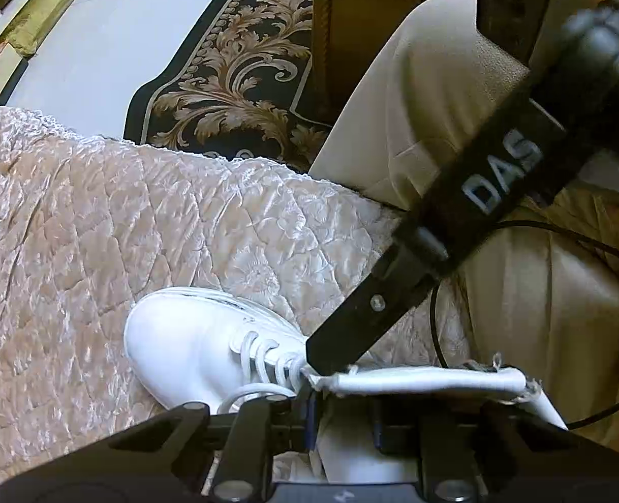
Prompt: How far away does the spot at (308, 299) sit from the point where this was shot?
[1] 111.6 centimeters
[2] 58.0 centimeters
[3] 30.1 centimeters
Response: 3

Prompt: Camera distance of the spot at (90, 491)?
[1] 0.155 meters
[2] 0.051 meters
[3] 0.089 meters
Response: 2

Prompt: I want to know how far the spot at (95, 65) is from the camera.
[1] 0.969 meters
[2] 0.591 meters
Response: 1

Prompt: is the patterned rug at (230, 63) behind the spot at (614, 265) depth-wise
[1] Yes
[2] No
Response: 1

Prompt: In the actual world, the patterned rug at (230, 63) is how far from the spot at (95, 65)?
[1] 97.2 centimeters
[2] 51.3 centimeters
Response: 2

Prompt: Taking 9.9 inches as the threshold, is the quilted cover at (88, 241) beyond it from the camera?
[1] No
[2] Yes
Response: 2

